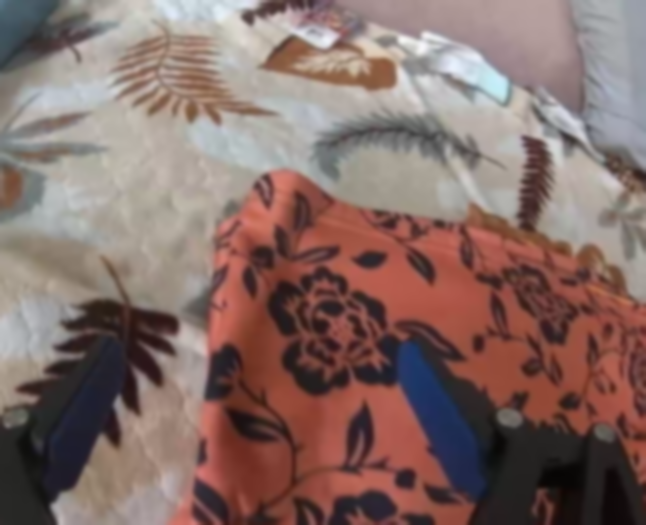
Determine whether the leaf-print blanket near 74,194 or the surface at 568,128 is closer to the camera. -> leaf-print blanket near 74,194
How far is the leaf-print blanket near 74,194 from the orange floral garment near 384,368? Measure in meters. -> 0.22
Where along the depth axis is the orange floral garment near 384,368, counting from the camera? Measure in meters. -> 0.19
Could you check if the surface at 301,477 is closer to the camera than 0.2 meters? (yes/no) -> Yes
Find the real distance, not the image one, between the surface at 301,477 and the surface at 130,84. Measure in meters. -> 0.33
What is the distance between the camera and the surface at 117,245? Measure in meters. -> 0.21
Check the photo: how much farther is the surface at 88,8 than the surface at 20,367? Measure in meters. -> 0.17
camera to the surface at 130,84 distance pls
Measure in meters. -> 0.28
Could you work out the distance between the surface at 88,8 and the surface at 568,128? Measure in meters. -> 0.69
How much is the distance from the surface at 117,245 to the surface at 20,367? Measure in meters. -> 0.10
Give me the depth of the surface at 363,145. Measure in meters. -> 0.33
